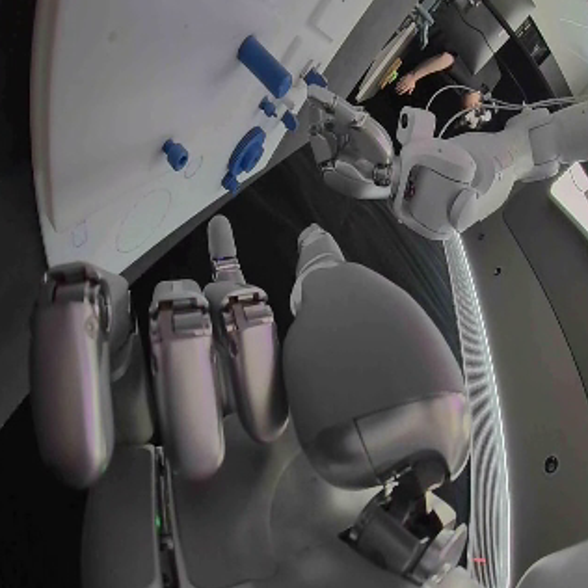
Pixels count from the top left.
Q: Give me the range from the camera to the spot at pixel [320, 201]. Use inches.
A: 46.4
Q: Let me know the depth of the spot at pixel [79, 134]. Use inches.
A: 2.8
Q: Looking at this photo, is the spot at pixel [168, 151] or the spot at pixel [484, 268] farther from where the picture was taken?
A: spot at pixel [484, 268]
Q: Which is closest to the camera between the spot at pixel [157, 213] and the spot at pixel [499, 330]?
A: spot at pixel [157, 213]
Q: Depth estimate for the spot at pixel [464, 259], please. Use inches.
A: 80.5
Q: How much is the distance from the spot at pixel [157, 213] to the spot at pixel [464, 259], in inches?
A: 99.8
